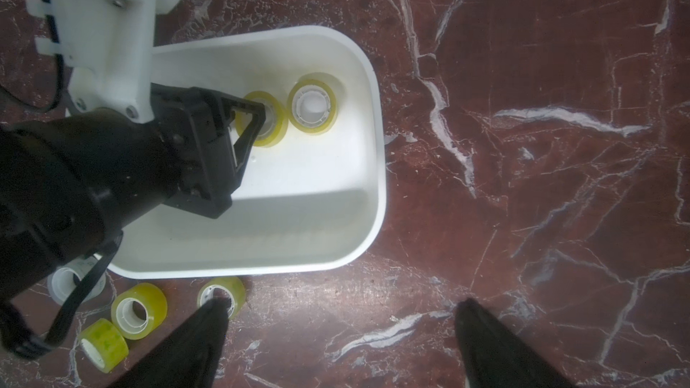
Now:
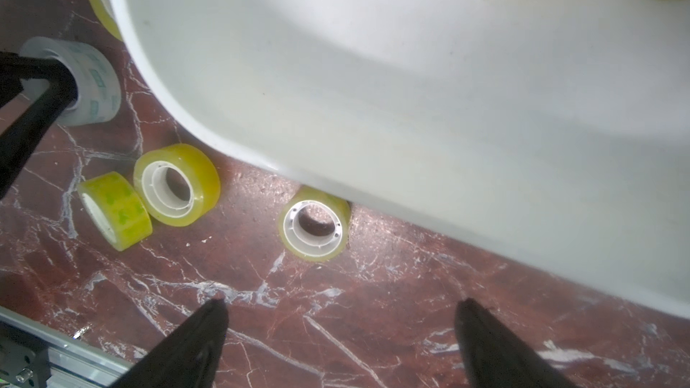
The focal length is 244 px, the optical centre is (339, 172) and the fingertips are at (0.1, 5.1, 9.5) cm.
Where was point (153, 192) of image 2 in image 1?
[124, 321]
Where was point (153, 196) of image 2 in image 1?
[124, 324]
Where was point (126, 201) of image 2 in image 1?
[108, 333]
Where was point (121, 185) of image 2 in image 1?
[104, 324]
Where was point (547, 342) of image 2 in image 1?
[391, 317]
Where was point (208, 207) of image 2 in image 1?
[161, 317]
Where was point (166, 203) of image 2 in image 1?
[133, 325]
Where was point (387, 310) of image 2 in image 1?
[292, 342]
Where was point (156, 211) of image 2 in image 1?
[128, 333]
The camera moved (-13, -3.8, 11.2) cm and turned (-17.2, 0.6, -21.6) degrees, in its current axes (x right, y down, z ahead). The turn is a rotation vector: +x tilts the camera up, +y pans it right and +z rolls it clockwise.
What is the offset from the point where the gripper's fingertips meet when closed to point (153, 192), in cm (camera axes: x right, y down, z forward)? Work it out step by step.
In image 1: (124, 321)
Lens distortion: small
Without the rotation = (124, 321) rotated by (17.2, -0.6, 21.6) degrees = (112, 157)
Disparity in x = 112 - 153 = -41 px
Pixels from centre = 112 - 339 = -227 px
Depth = (focal length * move right - pixels from centre * move ahead) / disparity = (244 * (-13) - (-227) * 11.2) / (-41) = (-3172 - (-2542.4)) / (-41) = -629.6 / (-41) = 15.4 cm
Right of the camera = (x - centre x) * depth / focal length = (153 - 339) * 15.4 / 244 = -11.7 cm
Down from the camera = (y - centre y) * depth / focal length = (192 - 172) * 15.4 / 244 = 1.3 cm
Offset = (right, down, depth) - fingertips = (-11.7, 1.3, 15.4) - (0.1, 5.1, 9.5) = (-11.8, -3.8, 5.9) cm
Between the fingers? no
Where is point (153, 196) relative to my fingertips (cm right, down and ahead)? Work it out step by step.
In image 1: (124, 324)
Lens distortion: small
Without the rotation = (124, 324) rotated by (17.2, -0.6, 21.6) degrees = (112, 159)
Disparity in x = 112 - 153 = -41 px
Pixels from centre = 112 - 339 = -227 px
Depth = (focal length * move right - pixels from centre * move ahead) / disparity = (244 * (-13) - (-227) * 11.2) / (-41) = (-3172 - (-2542.4)) / (-41) = -629.6 / (-41) = 15.4 cm
Right of the camera = (x - centre x) * depth / focal length = (153 - 339) * 15.4 / 244 = -11.7 cm
Down from the camera = (y - centre y) * depth / focal length = (196 - 172) * 15.4 / 244 = 1.5 cm
Offset = (right, down, depth) - fingertips = (-11.7, 1.5, 15.4) - (0.1, 5.1, 9.5) = (-11.8, -3.6, 5.9) cm
Between the fingers? no
